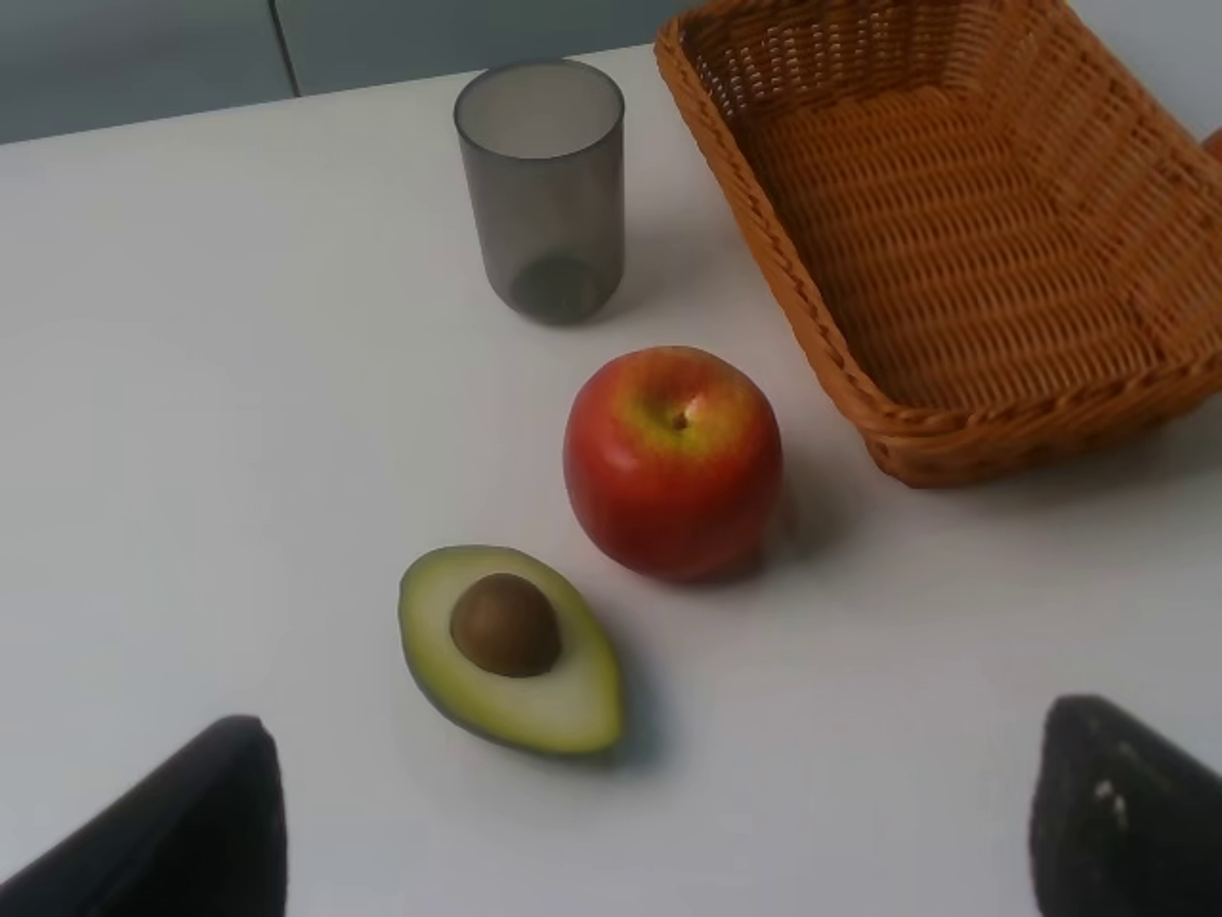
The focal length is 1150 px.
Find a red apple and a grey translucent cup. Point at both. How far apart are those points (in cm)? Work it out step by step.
Red apple: pixel (673, 461), depth ≈ 37.6 cm
Grey translucent cup: pixel (541, 184), depth ≈ 44.1 cm
Difference in the image plane ≈ 11.6 cm
Depth difference = 44.1 - 37.6 = 6.5 cm
Total distance = √(difference in the image plane² + depth difference²) = √(11.6² + 6.5²) = 13.3 cm
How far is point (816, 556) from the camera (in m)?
0.43
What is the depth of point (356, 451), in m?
0.47
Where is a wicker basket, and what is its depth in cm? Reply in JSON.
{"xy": [955, 213], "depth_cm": 53.2}
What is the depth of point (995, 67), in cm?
57.4
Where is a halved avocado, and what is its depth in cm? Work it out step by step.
Location: (510, 646)
Edges: (405, 650), (613, 650)
Size in the image = 613 - 405 = 208 px
Physical size ≈ 6.7 cm
Depth = focal length · physical size / size in the image = 1150 · 6.7 / 208 = 37.0 cm
